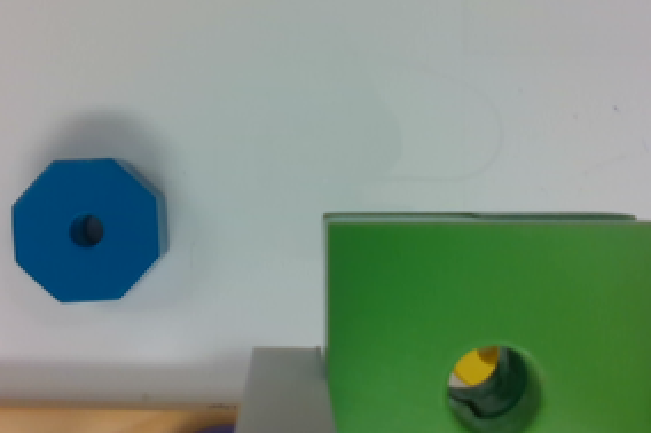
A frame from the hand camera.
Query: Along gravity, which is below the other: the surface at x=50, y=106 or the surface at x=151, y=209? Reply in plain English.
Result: It's the surface at x=50, y=106.
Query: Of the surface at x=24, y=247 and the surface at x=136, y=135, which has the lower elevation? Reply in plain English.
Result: The surface at x=136, y=135 is lower.
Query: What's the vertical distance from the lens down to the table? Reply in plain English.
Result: The camera is at 378 millimeters.
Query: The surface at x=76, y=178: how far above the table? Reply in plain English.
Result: Its height is 27 millimeters.
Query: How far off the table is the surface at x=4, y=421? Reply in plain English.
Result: Its height is 20 millimeters.
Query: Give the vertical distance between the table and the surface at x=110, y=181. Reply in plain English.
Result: It's 27 millimeters up.
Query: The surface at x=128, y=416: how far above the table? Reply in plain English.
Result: Its height is 22 millimeters.
